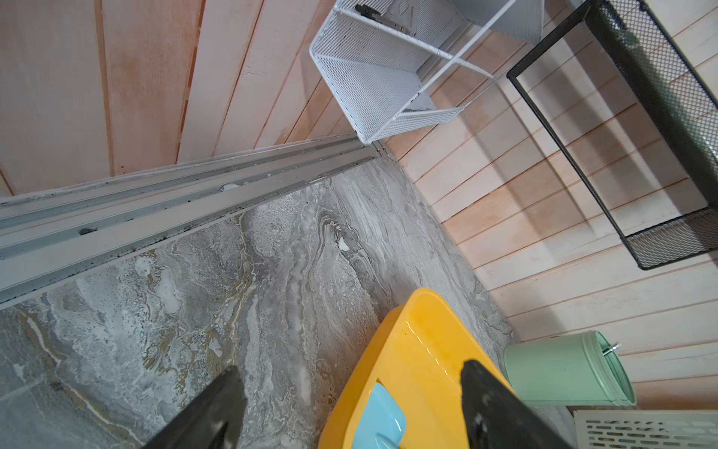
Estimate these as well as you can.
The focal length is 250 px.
- camera-to-surface at (x=59, y=418) distance: 16.2 centimetres.
- the surface at (x=161, y=303) depth from viewpoint: 22.0 centimetres.
- measured depth of the surface at (x=360, y=256): 39.0 centimetres.
- the surface at (x=621, y=171) camera depth: 42.6 centimetres.
